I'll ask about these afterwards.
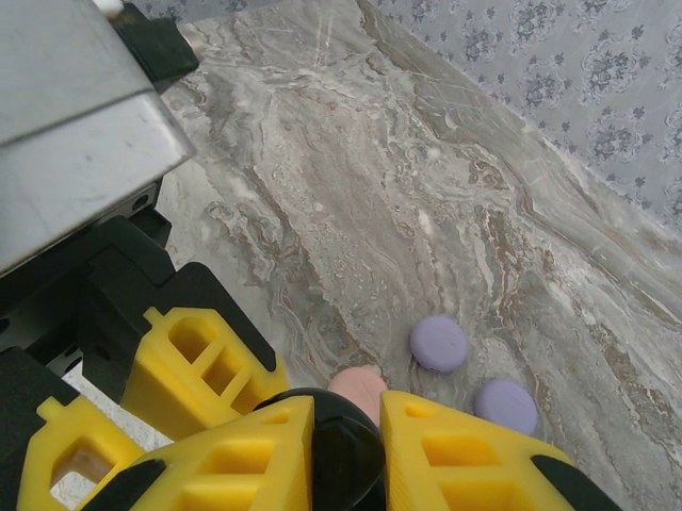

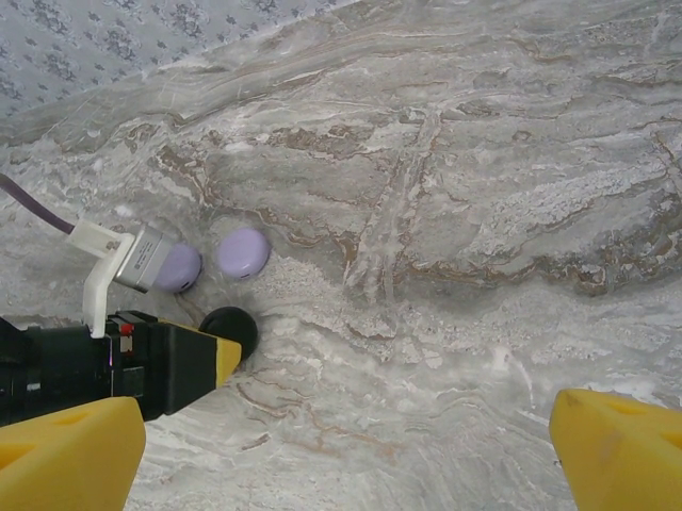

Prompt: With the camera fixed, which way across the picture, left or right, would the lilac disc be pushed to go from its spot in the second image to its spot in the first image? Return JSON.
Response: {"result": "right"}

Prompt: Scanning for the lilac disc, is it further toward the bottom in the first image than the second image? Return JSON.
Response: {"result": "yes"}

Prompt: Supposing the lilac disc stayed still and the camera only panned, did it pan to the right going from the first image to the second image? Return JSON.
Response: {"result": "yes"}

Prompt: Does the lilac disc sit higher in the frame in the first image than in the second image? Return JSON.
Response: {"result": "no"}

